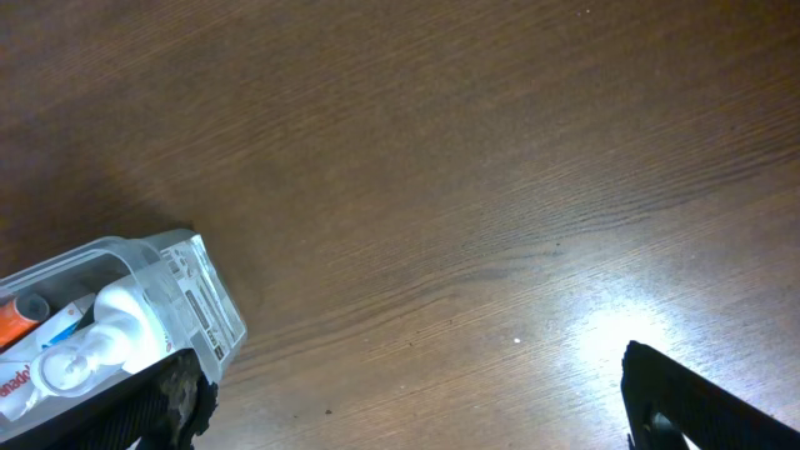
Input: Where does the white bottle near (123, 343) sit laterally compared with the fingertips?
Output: left: 16.7 cm
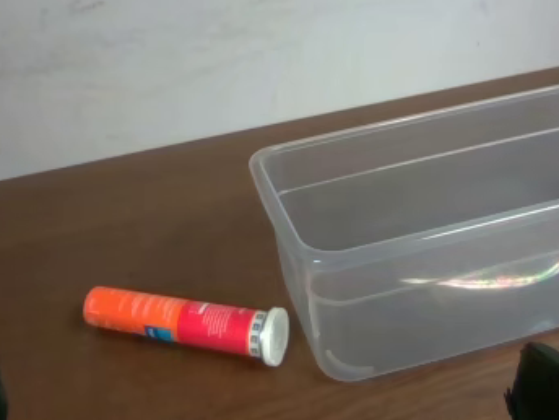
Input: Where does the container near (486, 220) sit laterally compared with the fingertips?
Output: right: 11.3 cm
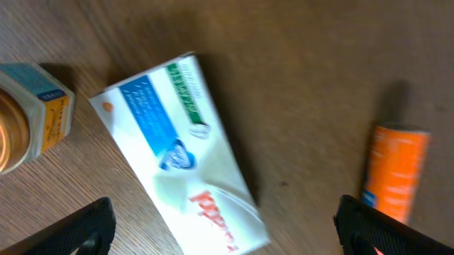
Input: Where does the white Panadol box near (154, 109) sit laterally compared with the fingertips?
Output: left: 3.4 cm
